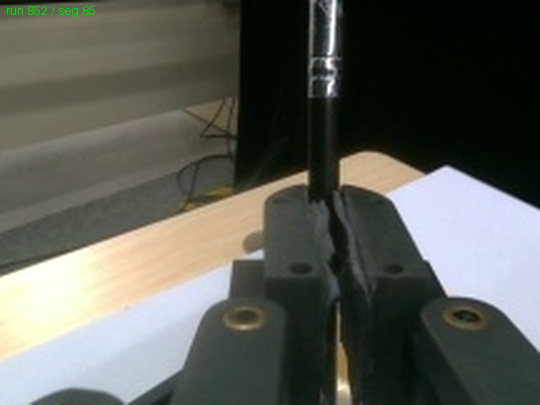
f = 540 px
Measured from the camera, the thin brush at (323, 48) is 10 cm away.
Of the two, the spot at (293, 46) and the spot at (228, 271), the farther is the spot at (293, 46).
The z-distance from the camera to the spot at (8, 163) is 174 cm.
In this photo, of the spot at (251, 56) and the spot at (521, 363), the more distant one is the spot at (251, 56).
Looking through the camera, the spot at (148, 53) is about 159 cm away.
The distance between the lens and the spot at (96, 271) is 42 cm.
